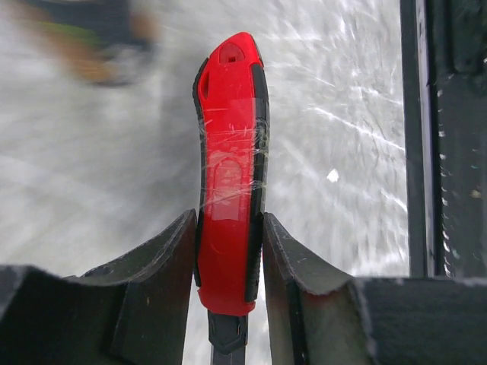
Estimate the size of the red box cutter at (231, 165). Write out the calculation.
Actual size ≈ 14.2 cm
Edges: (230, 36), (233, 316)
Size in the image = √((233 − 230)² + (316 − 36)²) = 280 px
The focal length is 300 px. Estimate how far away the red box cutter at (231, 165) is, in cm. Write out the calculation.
Depth = focal length × actual size / size in the image = 300 × 14.2 / 280 = 15.2 cm
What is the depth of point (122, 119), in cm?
21.5
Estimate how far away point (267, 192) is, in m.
0.237
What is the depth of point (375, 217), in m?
0.258
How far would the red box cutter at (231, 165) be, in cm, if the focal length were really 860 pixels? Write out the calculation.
Depth = focal length × actual size / size in the image = 860 × 14.2 / 280 = 43.6 cm
